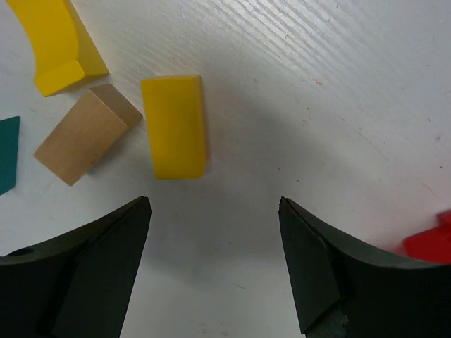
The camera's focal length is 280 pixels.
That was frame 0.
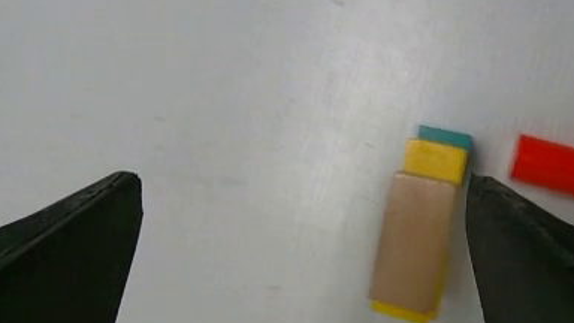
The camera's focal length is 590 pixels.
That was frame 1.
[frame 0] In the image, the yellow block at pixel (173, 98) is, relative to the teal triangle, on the right.
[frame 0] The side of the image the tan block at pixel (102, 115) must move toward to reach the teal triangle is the left.
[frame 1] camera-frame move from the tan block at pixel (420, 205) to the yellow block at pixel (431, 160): 0.8 cm right, 1.5 cm up and 2.4 cm forward
